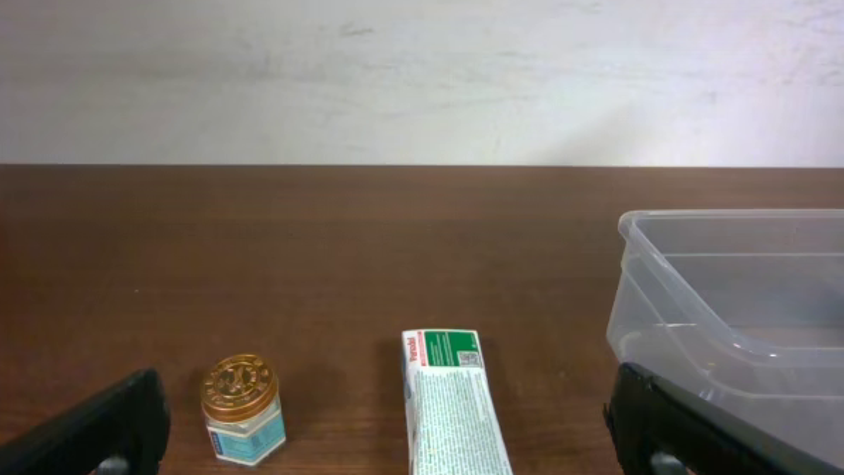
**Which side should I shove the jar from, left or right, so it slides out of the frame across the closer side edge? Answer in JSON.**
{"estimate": "right"}

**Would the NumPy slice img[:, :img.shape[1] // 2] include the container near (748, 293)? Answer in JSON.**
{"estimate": "no"}

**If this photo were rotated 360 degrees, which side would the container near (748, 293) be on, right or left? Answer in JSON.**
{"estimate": "right"}

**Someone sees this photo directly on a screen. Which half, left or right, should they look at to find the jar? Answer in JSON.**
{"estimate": "left"}

